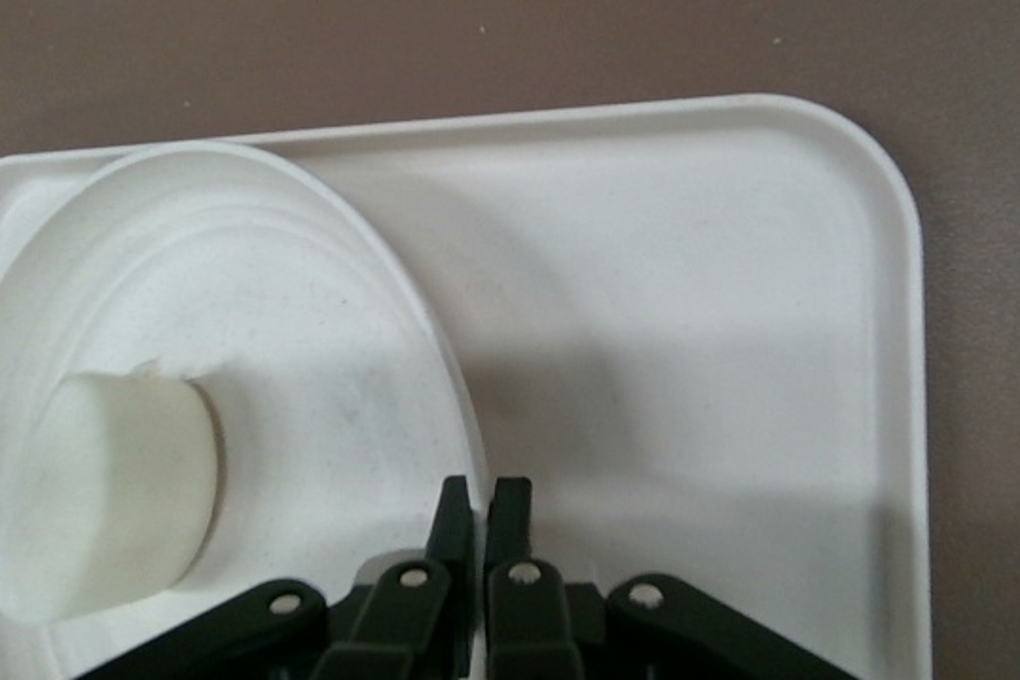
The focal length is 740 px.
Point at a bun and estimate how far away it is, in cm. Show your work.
Pixel: (110, 491)
Edges: (103, 374), (103, 610)
Apparent size = 610 − 374 = 236 px
True size ≈ 5.8 cm
Distance = focal length × true size / apparent size = 740 × 5.8 / 236 = 18.2 cm
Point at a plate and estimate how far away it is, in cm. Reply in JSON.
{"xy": [311, 315], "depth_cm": 19.4}
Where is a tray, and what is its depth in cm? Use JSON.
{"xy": [721, 343], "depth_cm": 16.3}
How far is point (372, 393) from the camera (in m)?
0.187
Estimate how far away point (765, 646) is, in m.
0.098
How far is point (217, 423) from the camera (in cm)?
20.3
